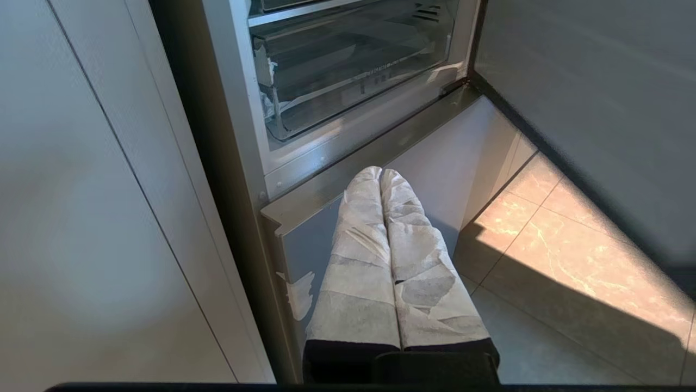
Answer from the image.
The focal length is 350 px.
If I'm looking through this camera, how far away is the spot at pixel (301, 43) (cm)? About 47 centimetres.
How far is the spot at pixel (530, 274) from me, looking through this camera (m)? About 1.41 metres.
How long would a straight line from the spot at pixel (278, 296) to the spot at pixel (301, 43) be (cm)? About 37 centimetres.
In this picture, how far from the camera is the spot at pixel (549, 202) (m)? About 1.72 metres.
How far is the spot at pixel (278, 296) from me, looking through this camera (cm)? About 55 centimetres.
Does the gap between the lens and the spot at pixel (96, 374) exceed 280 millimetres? Yes.
